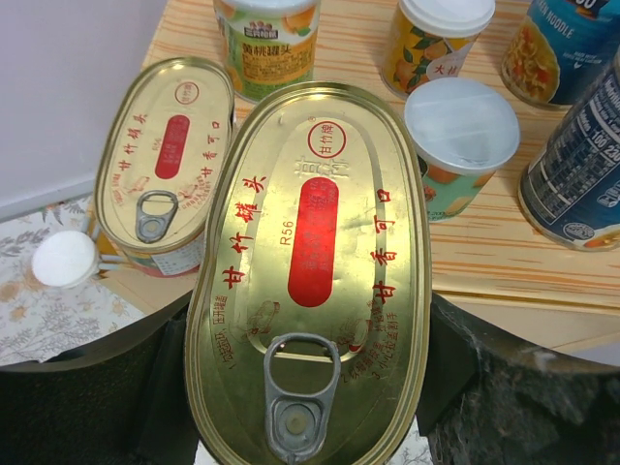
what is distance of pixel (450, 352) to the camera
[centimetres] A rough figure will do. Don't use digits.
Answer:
nine centimetres
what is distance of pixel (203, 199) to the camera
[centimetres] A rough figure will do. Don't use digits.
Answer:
twenty-one centimetres
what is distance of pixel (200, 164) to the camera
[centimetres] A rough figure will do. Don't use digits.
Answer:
twenty-three centimetres
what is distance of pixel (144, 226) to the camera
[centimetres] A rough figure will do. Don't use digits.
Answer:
twenty centimetres
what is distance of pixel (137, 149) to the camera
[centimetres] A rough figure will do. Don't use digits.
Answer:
twenty-three centimetres
